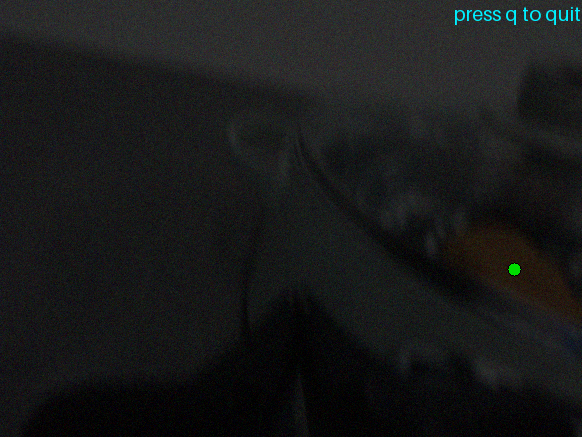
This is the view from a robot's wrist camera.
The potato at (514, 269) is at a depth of 21.0 cm.
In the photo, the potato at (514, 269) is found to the right of the gripper.
